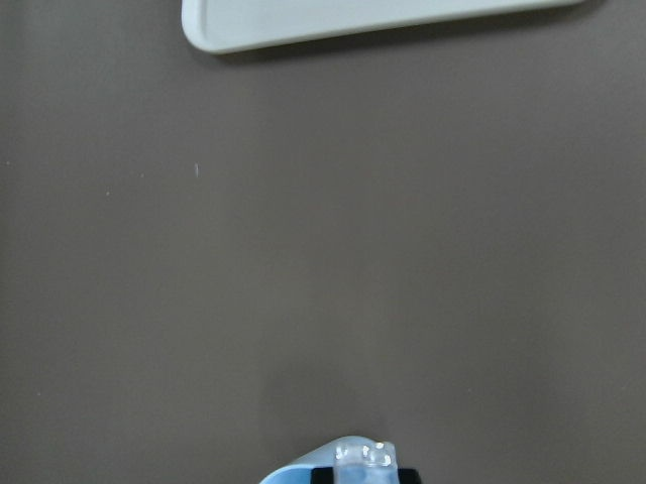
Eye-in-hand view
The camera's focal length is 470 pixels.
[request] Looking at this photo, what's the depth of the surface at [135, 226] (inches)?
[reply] I'd estimate 14.7 in.
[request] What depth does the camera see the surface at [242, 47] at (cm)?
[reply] Approximately 34.5 cm.
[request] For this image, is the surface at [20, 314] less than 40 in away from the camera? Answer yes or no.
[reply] Yes.
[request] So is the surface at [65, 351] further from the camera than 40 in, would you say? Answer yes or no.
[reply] No.
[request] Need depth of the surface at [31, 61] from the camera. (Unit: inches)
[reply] 17.0 in, roughly.
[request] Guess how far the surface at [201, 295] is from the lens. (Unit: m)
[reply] About 0.348 m from the camera.
